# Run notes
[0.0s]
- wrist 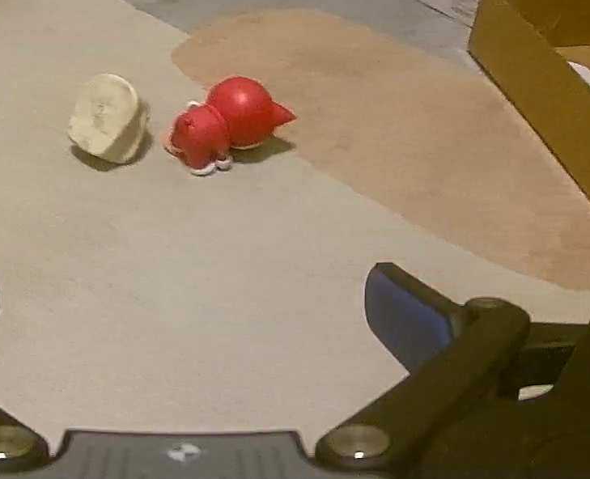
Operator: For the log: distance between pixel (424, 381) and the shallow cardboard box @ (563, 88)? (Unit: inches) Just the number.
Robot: 14.5
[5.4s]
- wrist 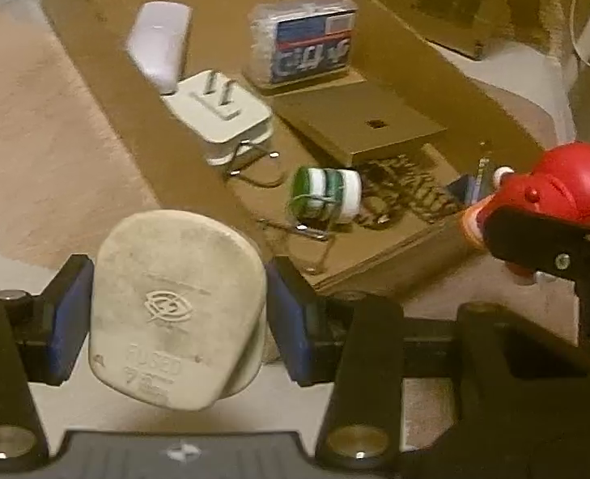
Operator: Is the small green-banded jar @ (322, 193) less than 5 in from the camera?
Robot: No.
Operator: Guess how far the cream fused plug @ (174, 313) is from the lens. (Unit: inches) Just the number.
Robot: 5.3
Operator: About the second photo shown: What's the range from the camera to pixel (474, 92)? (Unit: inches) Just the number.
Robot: 15.1
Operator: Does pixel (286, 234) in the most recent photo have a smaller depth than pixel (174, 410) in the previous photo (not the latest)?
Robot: No.
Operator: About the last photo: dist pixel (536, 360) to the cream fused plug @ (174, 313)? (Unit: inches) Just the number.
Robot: 3.2
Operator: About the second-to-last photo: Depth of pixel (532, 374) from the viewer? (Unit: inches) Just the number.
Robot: 3.7
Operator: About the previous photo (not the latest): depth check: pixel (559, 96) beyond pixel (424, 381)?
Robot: Yes.
